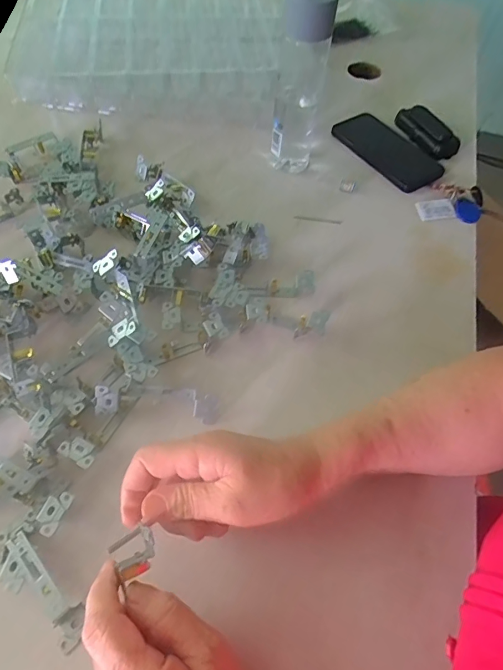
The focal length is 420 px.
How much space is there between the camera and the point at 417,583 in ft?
1.105

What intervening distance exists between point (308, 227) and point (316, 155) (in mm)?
144

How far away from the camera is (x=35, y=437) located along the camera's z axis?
35.8cm

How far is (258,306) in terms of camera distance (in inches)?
17.46

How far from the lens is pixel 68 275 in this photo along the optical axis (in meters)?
0.467

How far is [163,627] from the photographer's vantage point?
24.6 centimetres

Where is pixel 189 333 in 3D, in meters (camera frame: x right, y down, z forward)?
(-0.066, -0.001, 0.447)

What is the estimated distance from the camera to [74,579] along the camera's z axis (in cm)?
31.7

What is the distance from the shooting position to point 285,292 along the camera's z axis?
47.9cm

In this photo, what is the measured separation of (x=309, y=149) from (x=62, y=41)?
1.360ft

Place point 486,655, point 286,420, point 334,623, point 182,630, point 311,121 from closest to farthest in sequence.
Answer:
point 486,655 < point 182,630 < point 334,623 < point 286,420 < point 311,121

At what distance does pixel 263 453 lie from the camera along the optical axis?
0.960 feet

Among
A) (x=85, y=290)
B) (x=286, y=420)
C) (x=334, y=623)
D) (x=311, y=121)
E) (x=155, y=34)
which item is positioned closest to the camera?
(x=334, y=623)

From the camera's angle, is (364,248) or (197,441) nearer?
(197,441)

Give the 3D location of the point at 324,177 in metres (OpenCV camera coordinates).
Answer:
(0.101, -0.219, 0.591)

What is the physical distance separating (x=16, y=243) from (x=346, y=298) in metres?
0.394

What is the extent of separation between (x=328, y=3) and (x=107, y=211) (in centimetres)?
31.7

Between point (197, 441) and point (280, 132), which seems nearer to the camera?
point (197, 441)

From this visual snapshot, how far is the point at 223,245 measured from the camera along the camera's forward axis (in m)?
0.484

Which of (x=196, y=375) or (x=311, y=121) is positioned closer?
(x=196, y=375)

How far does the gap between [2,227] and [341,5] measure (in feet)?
2.625

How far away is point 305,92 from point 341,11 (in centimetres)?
50.0

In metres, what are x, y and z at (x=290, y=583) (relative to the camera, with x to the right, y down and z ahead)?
(0.031, 0.194, 0.328)
